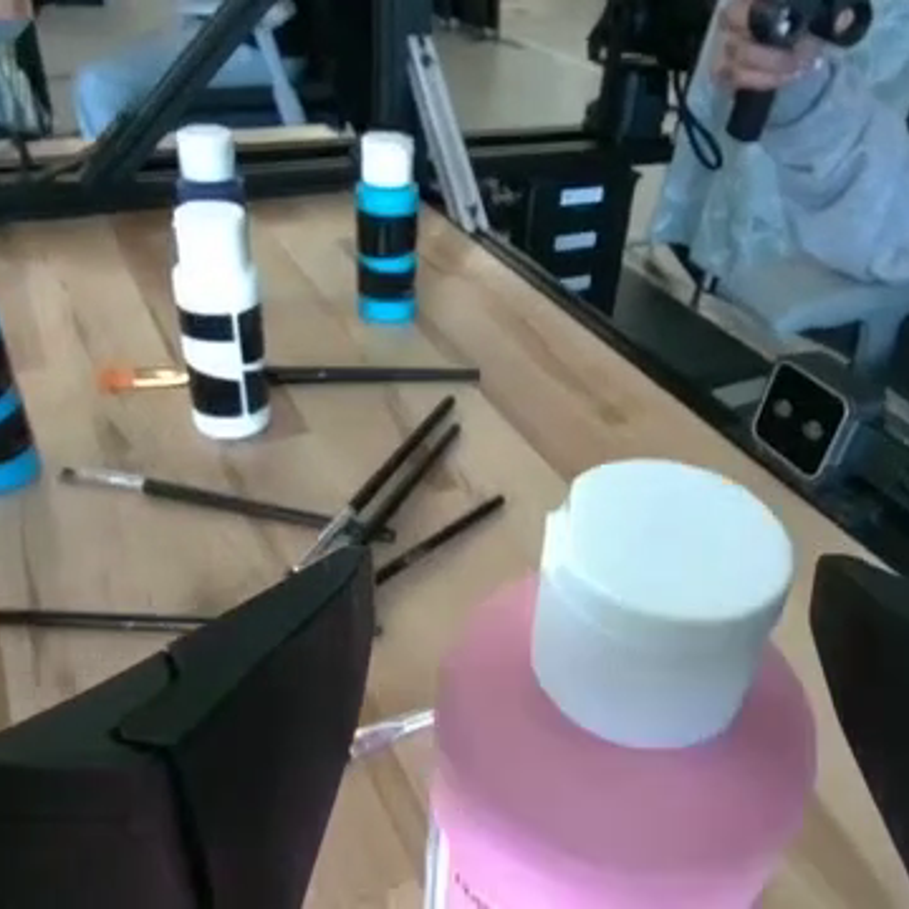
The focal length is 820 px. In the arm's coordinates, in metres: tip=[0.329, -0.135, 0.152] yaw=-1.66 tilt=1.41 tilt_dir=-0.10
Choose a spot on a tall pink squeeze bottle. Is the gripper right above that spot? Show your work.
Tall pink squeeze bottle: at (624, 715)
Spot straight below the gripper: (601, 604)
Offset right in the image ≈ 0.001 m
Offset up in the image ≈ -0.021 m
Image right, in the arm's axes = (cos(yaw), sin(yaw)) = (cos(-1.66), sin(-1.66)) = (-0.089, -0.996)
Image up, in the arm's axes = (-sin(yaw), cos(yaw)) = (0.996, -0.089)
Move = offset right * image right + offset up * image up = 0.001 * (-0.089, -0.996) + (-0.021) * (0.996, -0.089) = (-0.021, 0.001) m
Goal = tip + move = (0.329, -0.135) + (-0.021, 0.001) = (0.308, -0.134) m
Length of the move = sqrt((-0.021)^2 + 0.001^2) = 0.021 m
Lined up (within 0.02 m)? 0.021 >= 0.02, so no
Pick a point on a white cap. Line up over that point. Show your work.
White cap: at (667, 559)
Spot straight below the gripper: (601, 604)
Offset right in the image ≈ 0.004 m
Offset up in the image ≈ -0.015 m, after correcting for the viewing angle (in raw pixels, the point is above the landing spot)
Image right, in the arm's axes = (cos(yaw), sin(yaw)) = (cos(-1.66), sin(-1.66)) = (-0.089, -0.996)
Image up, in the arm's axes = (-sin(yaw), cos(yaw)) = (0.996, -0.089)
Move = offset right * image right + offset up * image up = 0.004 * (-0.089, -0.996) + (-0.015) * (0.996, -0.089) = (-0.015, -0.003) m
Goal = tip + move = (0.329, -0.135) + (-0.015, -0.003) = (0.314, -0.138) m
Length of the move = sqrt((-0.015)^2 + (-0.003)^2) = 0.015 m
Lined up before moving (within 0.02 m)? 0.015 < 0.02, so yes
